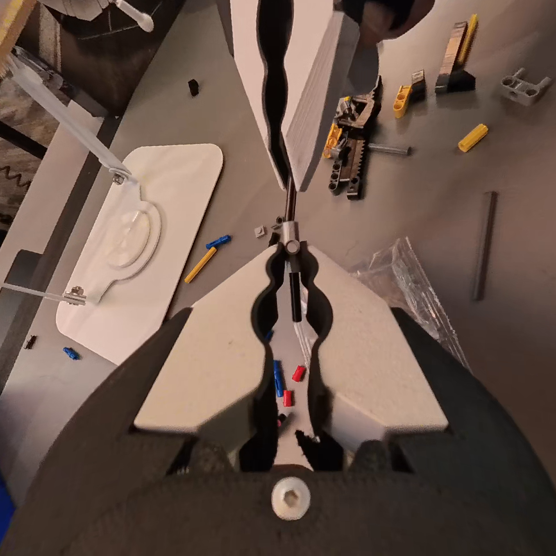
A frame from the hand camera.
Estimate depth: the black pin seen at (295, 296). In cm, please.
14.9 cm.
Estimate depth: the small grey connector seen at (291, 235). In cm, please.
14.6 cm.
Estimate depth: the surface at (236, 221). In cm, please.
27.4 cm.
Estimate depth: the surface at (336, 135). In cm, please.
23.5 cm.
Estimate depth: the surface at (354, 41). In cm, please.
11.4 cm.
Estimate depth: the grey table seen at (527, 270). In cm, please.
15.9 cm.
